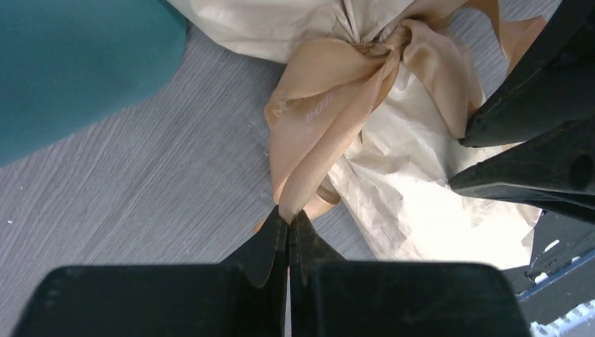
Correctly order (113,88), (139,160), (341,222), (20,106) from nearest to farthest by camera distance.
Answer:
(20,106) → (113,88) → (139,160) → (341,222)

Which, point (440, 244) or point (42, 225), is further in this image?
point (42, 225)

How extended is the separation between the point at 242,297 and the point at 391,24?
0.431 ft

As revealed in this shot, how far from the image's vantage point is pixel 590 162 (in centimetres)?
6.8

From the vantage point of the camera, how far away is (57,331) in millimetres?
30

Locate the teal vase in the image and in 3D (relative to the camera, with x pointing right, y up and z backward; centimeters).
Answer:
(62, 60), at (-6.8, 3.2, -9.4)

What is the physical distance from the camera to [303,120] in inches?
6.44

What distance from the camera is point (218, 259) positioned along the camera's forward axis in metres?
0.264

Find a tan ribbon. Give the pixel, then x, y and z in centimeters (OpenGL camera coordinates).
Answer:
(327,97), at (1.4, 3.3, -15.4)

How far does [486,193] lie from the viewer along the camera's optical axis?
13.3cm

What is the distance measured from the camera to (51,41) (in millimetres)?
89

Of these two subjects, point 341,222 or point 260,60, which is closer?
point 260,60

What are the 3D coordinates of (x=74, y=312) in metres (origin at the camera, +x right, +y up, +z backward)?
(-0.021, -0.014, -0.031)

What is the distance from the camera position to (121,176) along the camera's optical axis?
0.232 meters

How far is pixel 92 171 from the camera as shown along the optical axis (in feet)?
0.756

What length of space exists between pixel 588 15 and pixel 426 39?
2.34 inches

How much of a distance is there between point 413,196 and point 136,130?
17.8 centimetres

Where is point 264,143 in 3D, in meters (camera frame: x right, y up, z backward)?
(-0.022, 0.017, -0.221)

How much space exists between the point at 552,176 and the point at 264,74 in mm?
158
